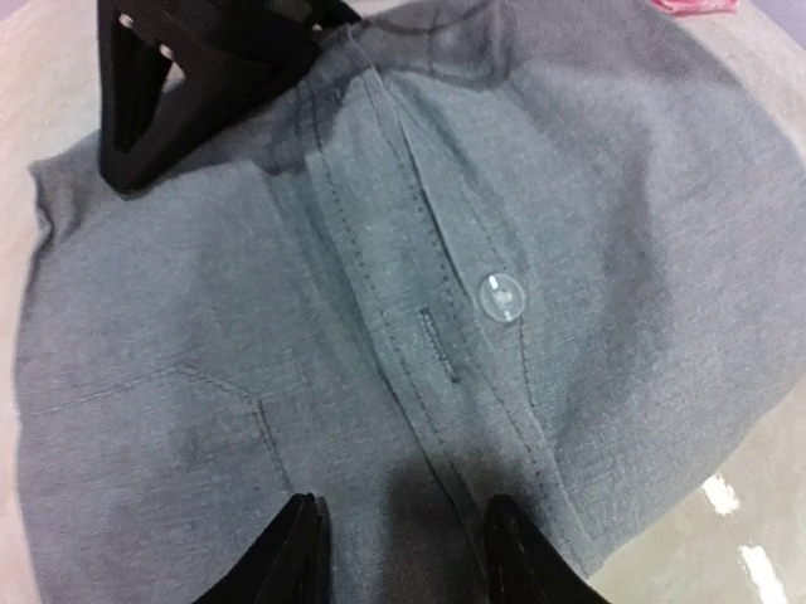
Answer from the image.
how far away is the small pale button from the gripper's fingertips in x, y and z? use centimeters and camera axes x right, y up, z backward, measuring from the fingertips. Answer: (2.7, 5.2, -2.0)
